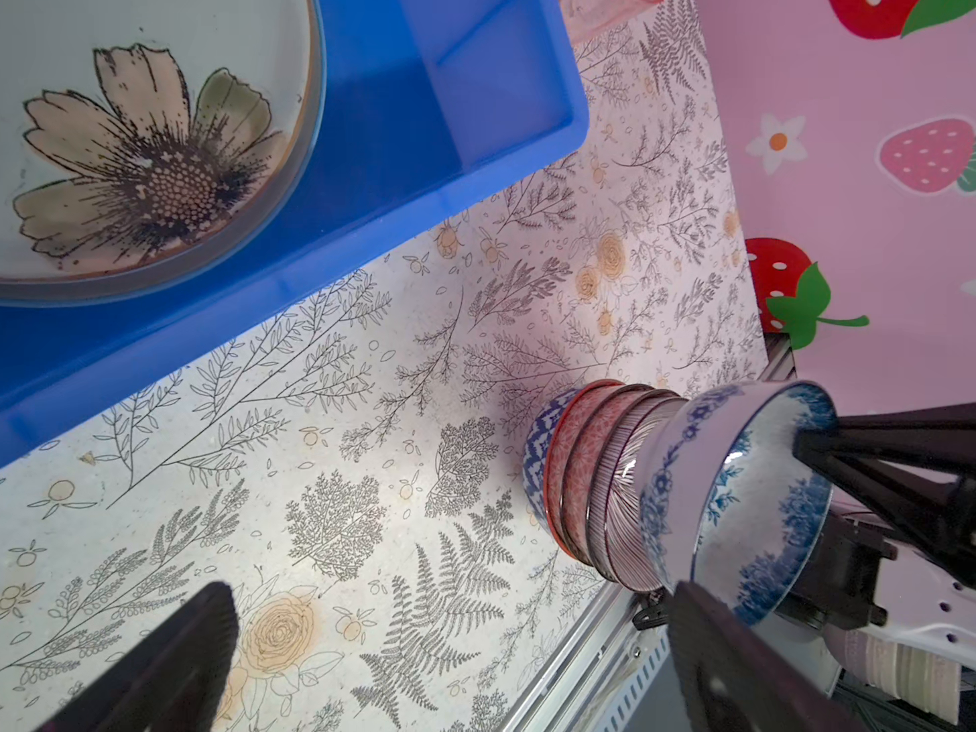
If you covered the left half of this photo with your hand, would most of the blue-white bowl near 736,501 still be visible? yes
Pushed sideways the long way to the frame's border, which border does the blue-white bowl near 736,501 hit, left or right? left
